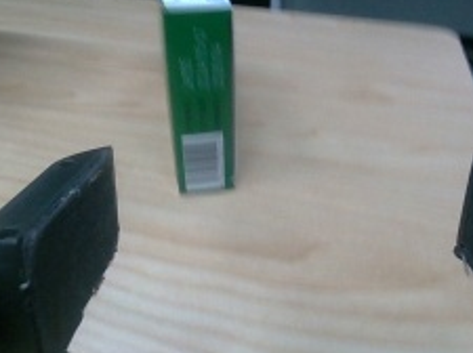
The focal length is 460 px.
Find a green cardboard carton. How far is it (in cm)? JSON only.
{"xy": [198, 70], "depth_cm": 19.1}
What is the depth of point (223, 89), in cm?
19.8
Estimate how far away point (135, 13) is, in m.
0.47
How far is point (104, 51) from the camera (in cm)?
38.2
